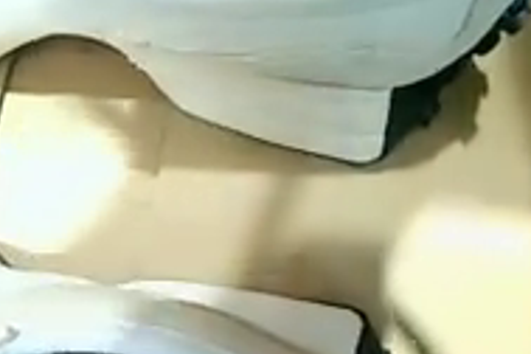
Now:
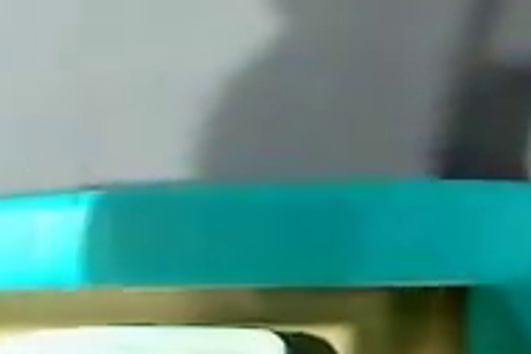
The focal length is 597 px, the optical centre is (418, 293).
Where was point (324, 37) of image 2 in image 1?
out of view
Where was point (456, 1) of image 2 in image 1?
out of view
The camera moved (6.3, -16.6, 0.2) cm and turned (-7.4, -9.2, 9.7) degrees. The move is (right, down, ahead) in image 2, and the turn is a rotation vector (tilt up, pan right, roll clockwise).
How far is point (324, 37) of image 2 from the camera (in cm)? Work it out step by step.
Same point in image 1: out of view, so can't triangulate
Depth ≈ 18.0 cm
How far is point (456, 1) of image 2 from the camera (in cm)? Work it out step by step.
Same point in image 1: out of view, so can't triangulate
Depth ≈ 18.3 cm
